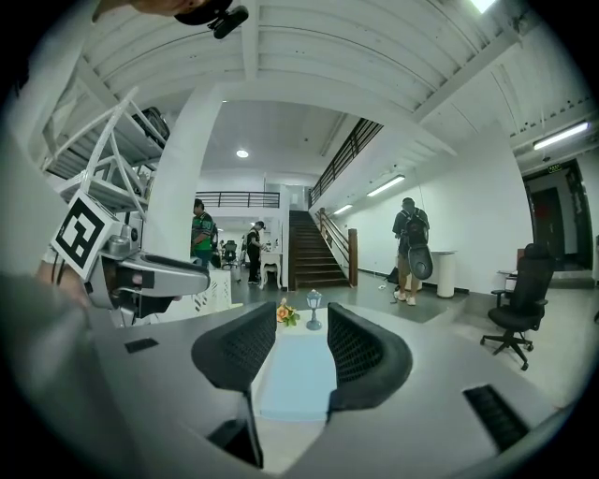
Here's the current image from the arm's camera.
distance from camera to the spot at 363,217, in feet?
Depth: 14.9 ft.

Any idea how far the spot at 336,157 is from the spot at 204,189, in feet?
approx 21.2 ft

What depth does the camera see the spot at 211,147 at, in feet?
17.3 ft.

